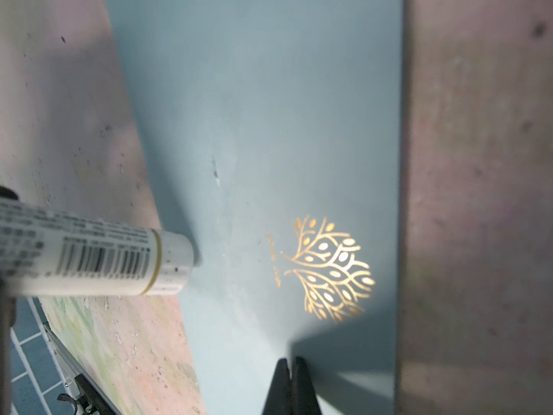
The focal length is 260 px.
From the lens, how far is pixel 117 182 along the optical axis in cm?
15.0

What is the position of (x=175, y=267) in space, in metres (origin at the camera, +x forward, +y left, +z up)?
(0.104, 0.040, -0.022)

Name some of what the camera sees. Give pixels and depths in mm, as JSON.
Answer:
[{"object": "gold tree emblem", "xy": [327, 268], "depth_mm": 74}, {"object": "white glue stick", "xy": [72, 256], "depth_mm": 78}, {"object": "envelope", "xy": [272, 121], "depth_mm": 72}]

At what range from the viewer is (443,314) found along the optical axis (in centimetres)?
5.9

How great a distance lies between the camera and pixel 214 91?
8.3 centimetres

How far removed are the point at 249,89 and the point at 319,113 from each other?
0.90 inches

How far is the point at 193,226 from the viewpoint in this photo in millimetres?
111

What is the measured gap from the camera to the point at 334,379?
8.3 cm

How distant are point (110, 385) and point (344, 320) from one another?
1.233ft

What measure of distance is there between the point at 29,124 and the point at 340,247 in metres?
0.27

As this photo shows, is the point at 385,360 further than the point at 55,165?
No

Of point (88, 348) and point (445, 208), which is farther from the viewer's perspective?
point (88, 348)

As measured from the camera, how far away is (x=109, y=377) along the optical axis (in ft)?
1.02

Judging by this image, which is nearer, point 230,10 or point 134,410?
point 230,10

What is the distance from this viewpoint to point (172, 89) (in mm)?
96

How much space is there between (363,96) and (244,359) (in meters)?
0.11

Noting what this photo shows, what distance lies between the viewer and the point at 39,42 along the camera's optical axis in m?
0.16

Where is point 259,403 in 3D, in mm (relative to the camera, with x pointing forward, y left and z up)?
(116, 8, -85)
